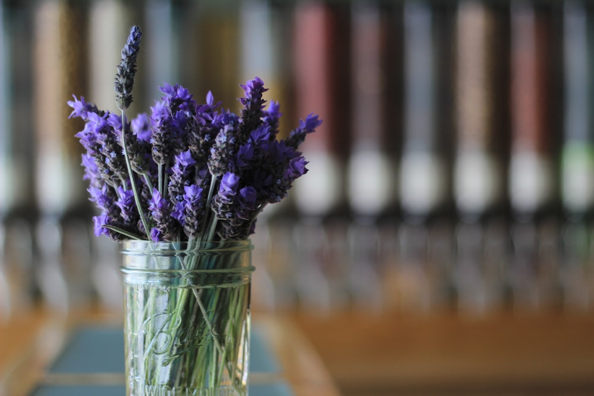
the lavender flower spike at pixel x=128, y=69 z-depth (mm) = 546
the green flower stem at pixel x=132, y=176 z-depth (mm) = 570
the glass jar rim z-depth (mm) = 574
